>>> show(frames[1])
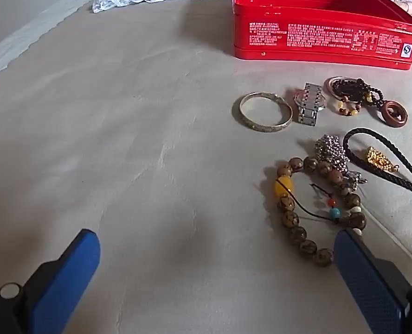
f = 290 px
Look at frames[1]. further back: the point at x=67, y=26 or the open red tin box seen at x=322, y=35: The point at x=67, y=26
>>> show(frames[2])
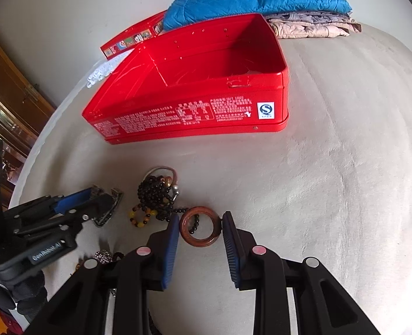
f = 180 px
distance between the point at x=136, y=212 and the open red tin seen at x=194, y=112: 11 cm
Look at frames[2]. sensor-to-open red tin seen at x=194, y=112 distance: 16 cm
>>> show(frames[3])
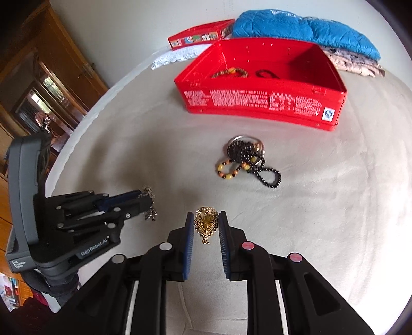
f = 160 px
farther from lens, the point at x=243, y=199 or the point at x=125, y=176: The point at x=125, y=176
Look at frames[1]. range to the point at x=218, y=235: 18 cm
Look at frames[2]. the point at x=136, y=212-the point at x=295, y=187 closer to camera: The point at x=295, y=187
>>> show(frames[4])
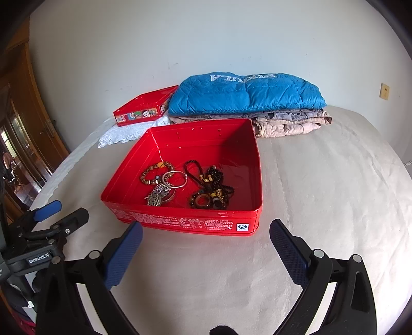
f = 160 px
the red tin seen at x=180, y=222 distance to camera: 21 cm
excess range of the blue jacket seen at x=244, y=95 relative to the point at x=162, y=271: 19 cm
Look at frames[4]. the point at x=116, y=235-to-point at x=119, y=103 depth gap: 51 cm
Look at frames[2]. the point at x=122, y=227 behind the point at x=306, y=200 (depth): 4 cm
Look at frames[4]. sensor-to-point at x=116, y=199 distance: 26 cm
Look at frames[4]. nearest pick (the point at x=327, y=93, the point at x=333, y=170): The point at x=333, y=170
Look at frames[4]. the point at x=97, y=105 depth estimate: 77 cm
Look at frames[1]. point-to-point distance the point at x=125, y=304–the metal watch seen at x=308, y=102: 22 cm
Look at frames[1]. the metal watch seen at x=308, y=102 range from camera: 24 cm
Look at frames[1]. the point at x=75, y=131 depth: 25 cm
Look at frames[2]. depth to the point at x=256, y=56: 25 cm
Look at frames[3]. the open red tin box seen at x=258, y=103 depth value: 19 cm
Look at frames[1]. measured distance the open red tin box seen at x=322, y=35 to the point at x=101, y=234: 30 cm
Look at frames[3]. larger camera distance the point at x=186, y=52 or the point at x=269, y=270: The point at x=186, y=52
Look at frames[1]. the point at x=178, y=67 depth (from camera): 31 cm
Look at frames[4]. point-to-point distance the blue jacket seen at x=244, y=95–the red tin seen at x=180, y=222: 36 cm
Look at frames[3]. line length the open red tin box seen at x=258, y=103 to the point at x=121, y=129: 29 cm
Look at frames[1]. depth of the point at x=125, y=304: 15 cm
